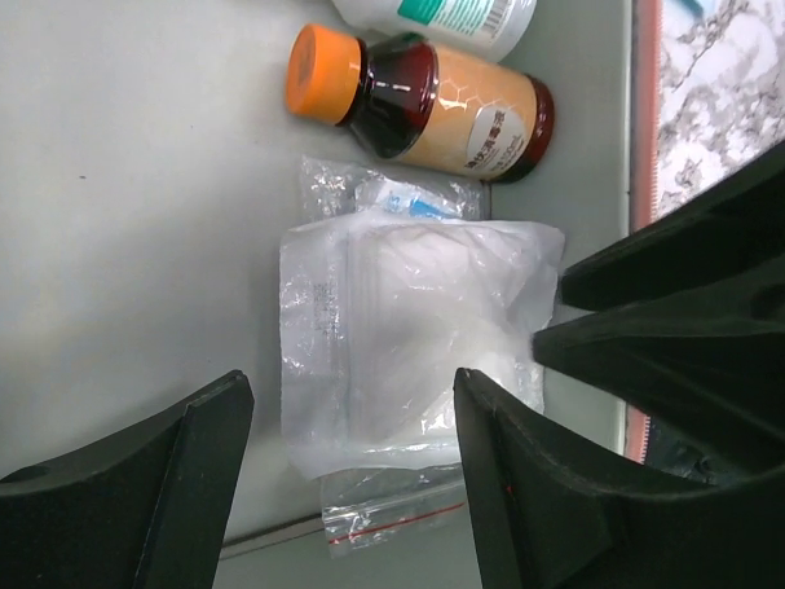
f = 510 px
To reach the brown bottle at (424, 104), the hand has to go right.
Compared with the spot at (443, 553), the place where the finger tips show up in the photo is higher.
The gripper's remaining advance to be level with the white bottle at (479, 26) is 11.9 centimeters.
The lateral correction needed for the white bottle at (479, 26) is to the right.
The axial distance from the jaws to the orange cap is 8.1 centimeters.
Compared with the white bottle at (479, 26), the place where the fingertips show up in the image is lower.
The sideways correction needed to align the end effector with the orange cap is 0.8 centimeters left.
